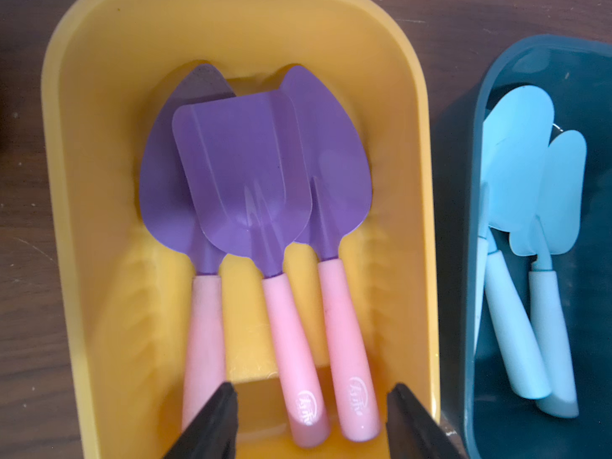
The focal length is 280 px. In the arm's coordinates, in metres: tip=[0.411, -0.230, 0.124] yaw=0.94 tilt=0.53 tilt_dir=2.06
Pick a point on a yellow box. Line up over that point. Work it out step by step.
Yellow box: pixel (102, 128)
Spot straight below the gripper: (276, 306)
Error right in the picture ≈ -0.084 m
Error up in the picture ≈ 0.092 m
Picture right, in the arm's axes = (cos(yaw), sin(yaw)) = (cos(0.94), sin(0.94)) = (0.590, 0.808)
Picture up, in the arm's axes = (-sin(yaw), cos(yaw)) = (-0.808, 0.590)
Move = error right × picture right + error up × picture up = -0.084 × (0.590, 0.808) + 0.092 × (-0.808, 0.590) = (-0.124, -0.014) m
New position = tip + move = (0.411, -0.230) + (-0.124, -0.014) = (0.287, -0.244) m
Length of the move = √((-0.124)² + (-0.014)²) = 0.125 m
Already lined up (within 0.02 m)? 0.125 ≥ 0.02, so no
